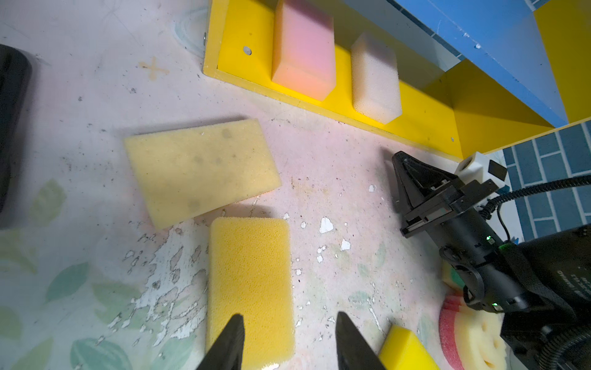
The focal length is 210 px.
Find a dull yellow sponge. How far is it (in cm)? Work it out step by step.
Position in the image: (200, 168)
Edges: (139, 185), (265, 140)
Span in pixels = sqrt((265 - 139)^2 + (185 - 140)^2) = 134 px
Physical span: about 11.1 cm
Distance from the camera = focal length * physical span / span in pixels = 210 * 11.1 / 134 = 17.4 cm
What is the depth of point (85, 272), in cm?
14.8
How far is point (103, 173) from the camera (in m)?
0.163
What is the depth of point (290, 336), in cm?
17.7
